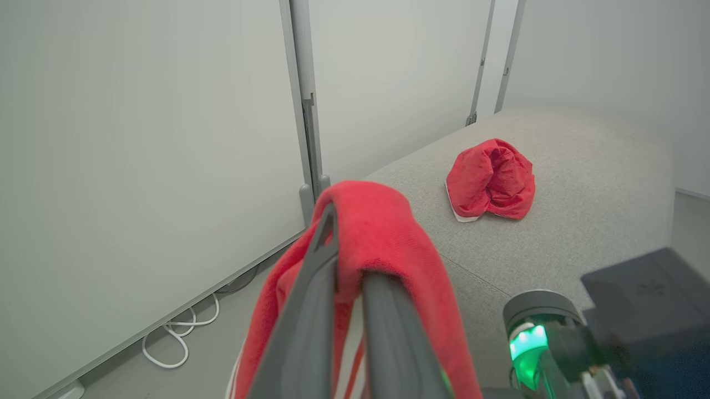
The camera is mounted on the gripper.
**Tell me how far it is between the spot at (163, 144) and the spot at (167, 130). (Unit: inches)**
around 1.1 inches

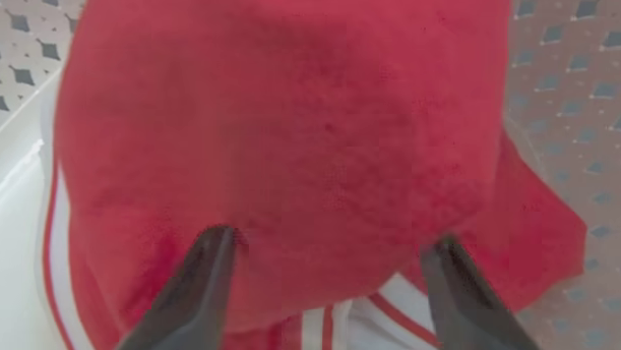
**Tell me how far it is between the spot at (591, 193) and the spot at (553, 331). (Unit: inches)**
around 1.8 inches

